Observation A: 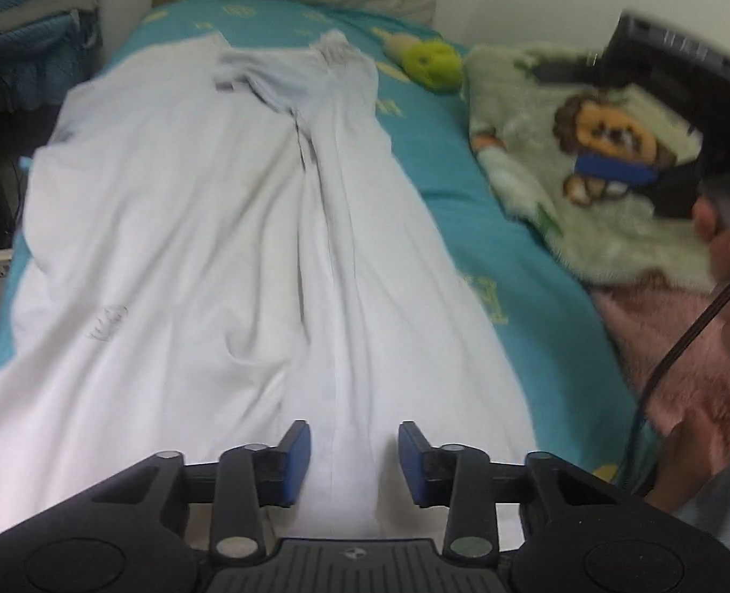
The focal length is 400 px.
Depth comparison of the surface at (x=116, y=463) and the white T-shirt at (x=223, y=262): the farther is the white T-shirt at (x=223, y=262).
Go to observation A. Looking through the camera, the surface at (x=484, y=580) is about 4.8 centimeters away.
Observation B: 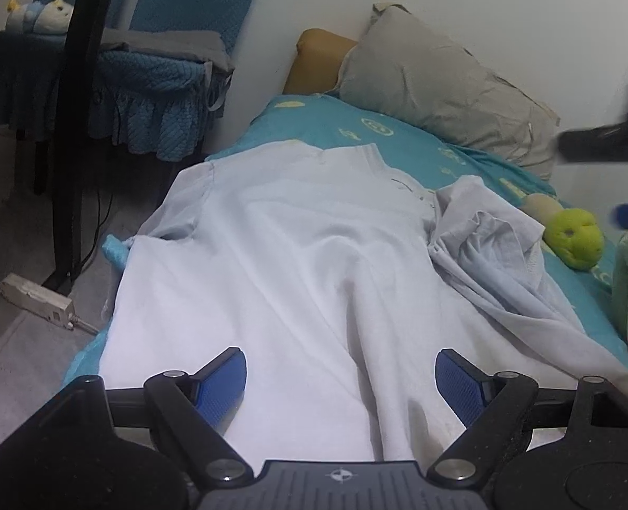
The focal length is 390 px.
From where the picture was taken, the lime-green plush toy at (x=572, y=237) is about 56.1 centimeters away.
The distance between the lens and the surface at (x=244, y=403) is 14.8 centimeters.
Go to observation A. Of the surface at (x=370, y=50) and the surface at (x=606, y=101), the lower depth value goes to the surface at (x=606, y=101).
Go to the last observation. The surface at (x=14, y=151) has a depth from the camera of 99.9 centimeters.
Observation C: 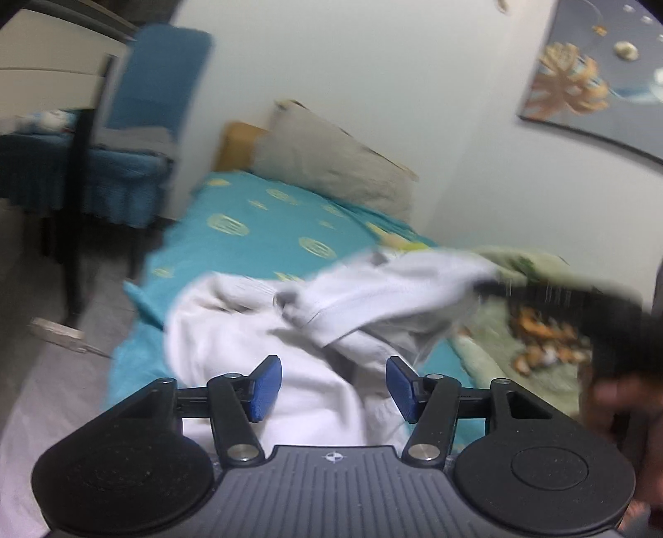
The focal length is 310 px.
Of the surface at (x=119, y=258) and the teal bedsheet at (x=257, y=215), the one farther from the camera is the surface at (x=119, y=258).
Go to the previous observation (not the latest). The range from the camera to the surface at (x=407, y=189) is 45.9 centimeters.
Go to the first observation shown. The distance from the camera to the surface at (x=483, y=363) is 24.4 centimeters.
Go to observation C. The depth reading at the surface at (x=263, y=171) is 105.2 centimeters.
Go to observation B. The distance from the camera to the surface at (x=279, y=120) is 62.6 centimeters.
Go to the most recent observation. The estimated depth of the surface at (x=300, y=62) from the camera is 102.3 centimeters.
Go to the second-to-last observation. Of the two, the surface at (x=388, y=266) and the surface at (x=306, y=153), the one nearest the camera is the surface at (x=388, y=266).
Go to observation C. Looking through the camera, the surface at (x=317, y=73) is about 106.5 centimeters away.
